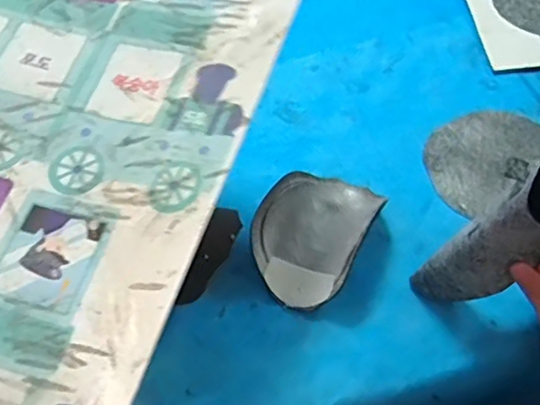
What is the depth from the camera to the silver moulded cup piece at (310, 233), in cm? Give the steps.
Edges: (341, 180), (278, 302)
True size parallel to the image plane ≈ 12.5 cm
Size in the image = √((341 - 278)² + (302 - 180)²) = 137 px
Focal length ≈ 590 px
Distance = focal length × true size / size in the image = 590 × 12.5 / 137 = 53.8 cm
